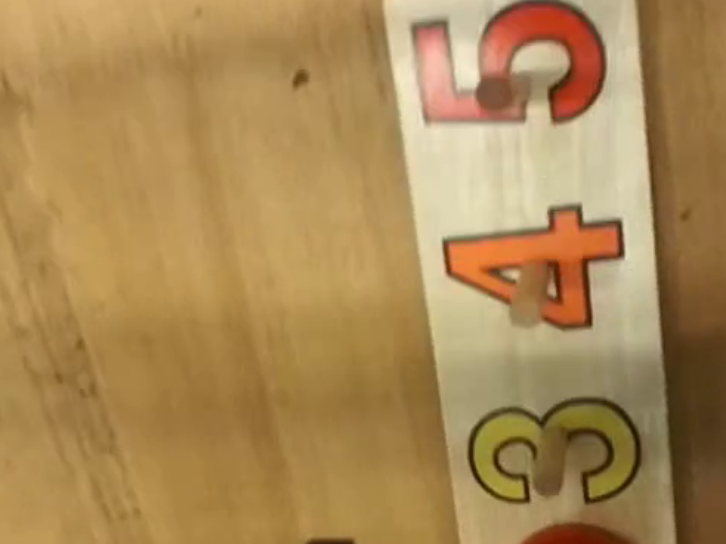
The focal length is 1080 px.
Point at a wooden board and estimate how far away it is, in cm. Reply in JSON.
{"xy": [530, 170], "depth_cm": 24.1}
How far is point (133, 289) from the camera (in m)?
0.28
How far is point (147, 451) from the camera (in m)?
0.29
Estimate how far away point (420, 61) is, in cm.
23.8
